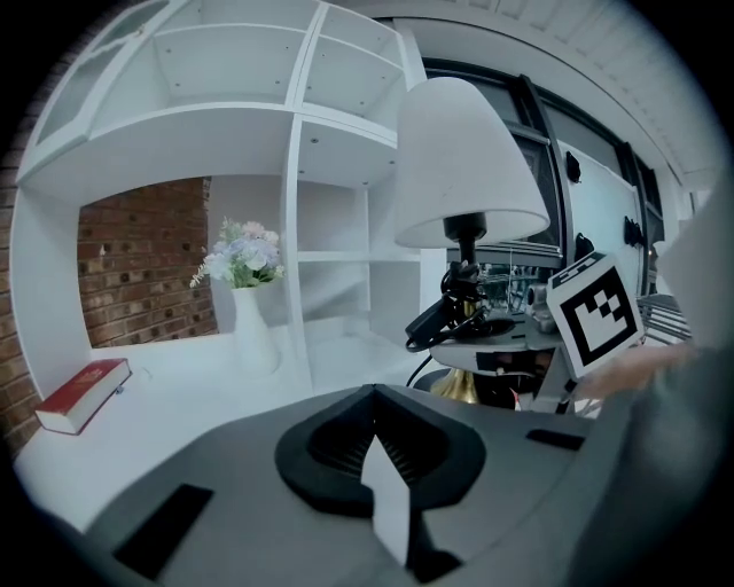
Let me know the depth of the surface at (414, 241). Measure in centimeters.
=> From where the picture was taken, the surface at (414, 241) is about 21.8 centimetres away.
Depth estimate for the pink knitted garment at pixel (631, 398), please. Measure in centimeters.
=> I can't see the pink knitted garment here.
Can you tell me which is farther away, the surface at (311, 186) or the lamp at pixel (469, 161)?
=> Comparing the lamp at pixel (469, 161) and the surface at (311, 186), the more distant object is the surface at (311, 186).
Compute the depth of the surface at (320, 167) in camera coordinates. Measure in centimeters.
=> The distance between the lens and the surface at (320, 167) is 35.2 centimetres.
